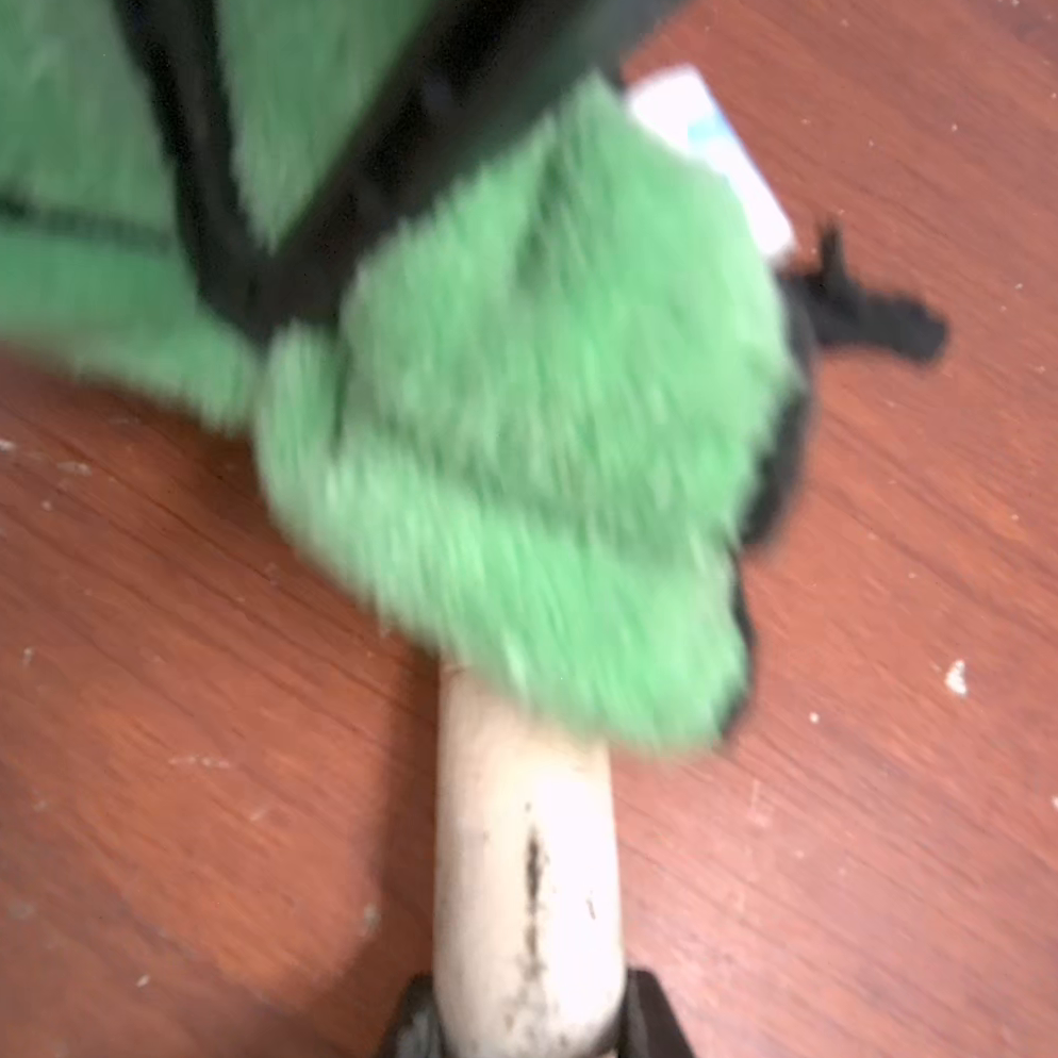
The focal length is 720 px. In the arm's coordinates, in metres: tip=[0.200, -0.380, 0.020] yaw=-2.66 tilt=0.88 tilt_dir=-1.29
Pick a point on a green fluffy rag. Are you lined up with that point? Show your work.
Green fluffy rag: pixel (526, 429)
Going straight down, the gripper lands at: (536, 996)
Offset right in the picture ≈ -0.010 m
Offset up in the picture ≈ 0.054 m
Picture right, in the arm's axes = (cos(yaw), sin(yaw)) = (cos(-2.66), sin(-2.66)) = (-0.886, -0.463)
Picture up, in the arm's axes = (-sin(yaw), cos(yaw)) = (0.463, -0.886)
Move = offset right × picture right + offset up × picture up = -0.010 × (-0.886, -0.463) + 0.054 × (0.463, -0.886) = (0.034, -0.043) m
New position = tip + move = (0.200, -0.380) + (0.034, -0.043) = (0.234, -0.423) m
Distance to move = √(0.034² + (-0.043)²) = 0.055 m
Lined up (within 0.02 m)? 0.055 ≥ 0.02, so no
